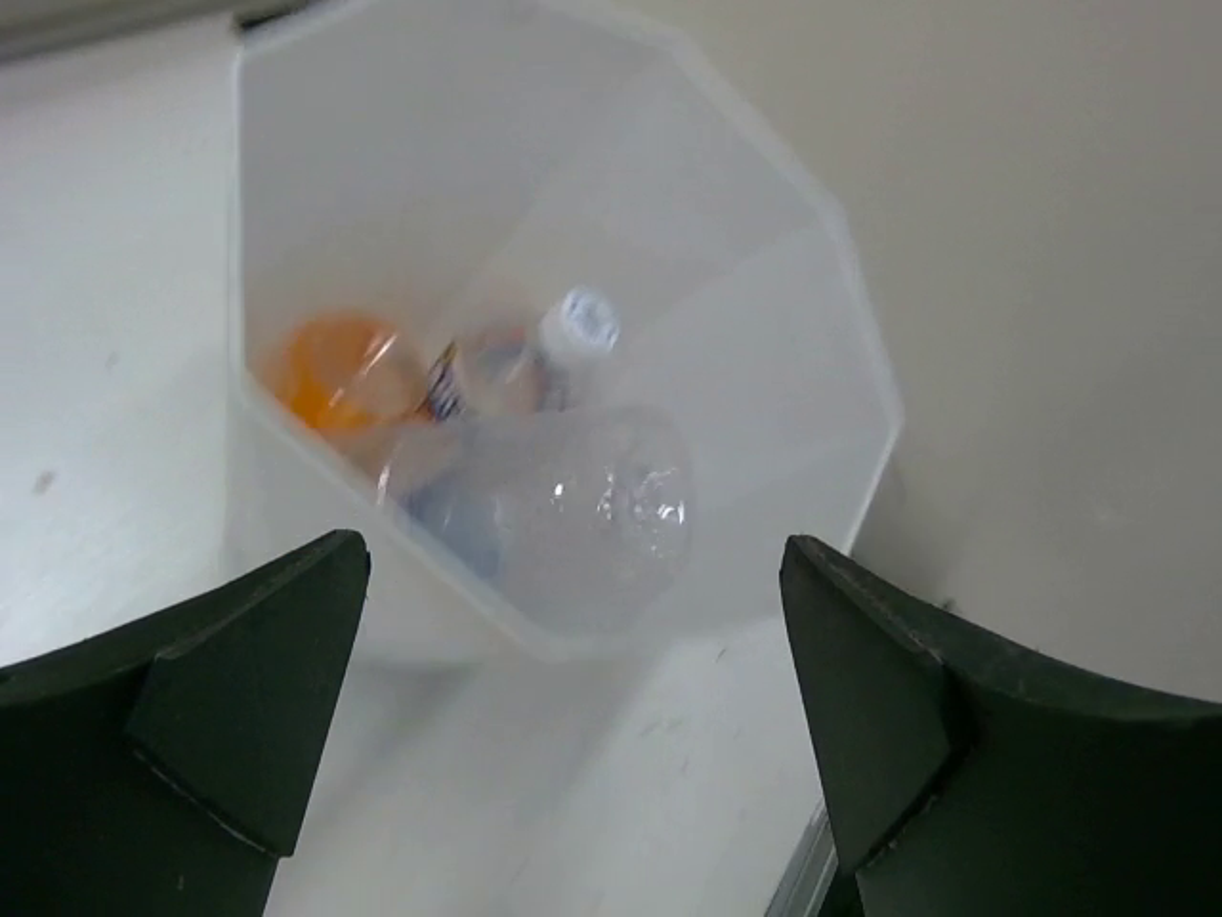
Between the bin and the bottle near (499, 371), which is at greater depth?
The bottle

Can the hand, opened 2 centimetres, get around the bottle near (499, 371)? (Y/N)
N

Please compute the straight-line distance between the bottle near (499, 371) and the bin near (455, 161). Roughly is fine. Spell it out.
Nine centimetres

